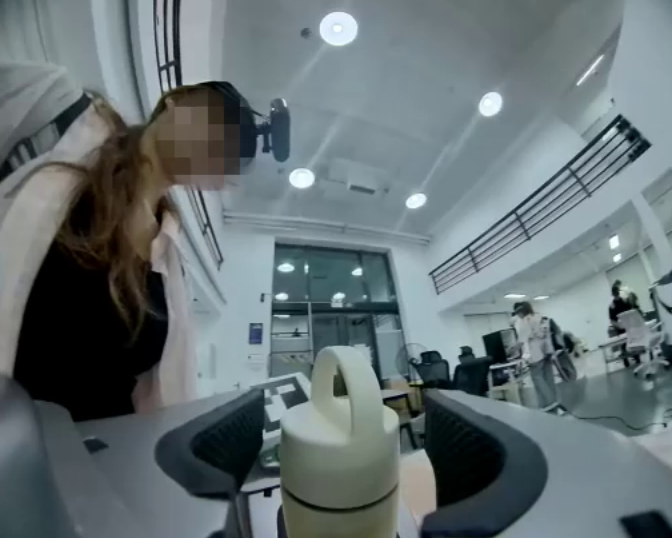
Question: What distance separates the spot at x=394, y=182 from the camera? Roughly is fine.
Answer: 514 centimetres.

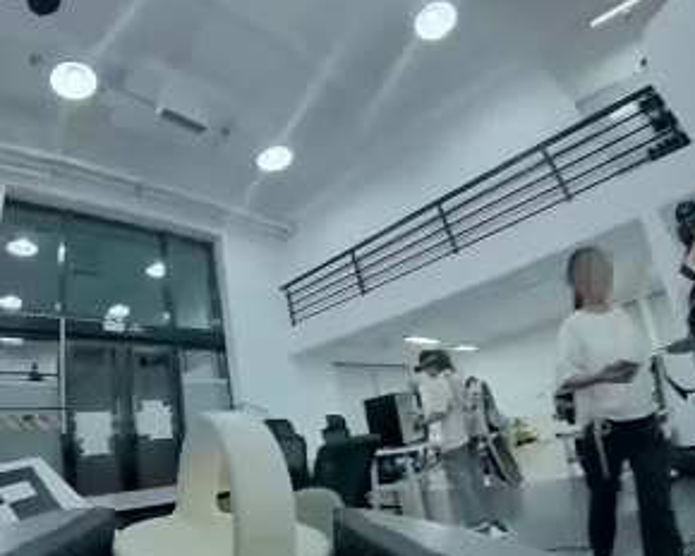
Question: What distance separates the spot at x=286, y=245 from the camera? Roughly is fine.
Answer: 713 centimetres.

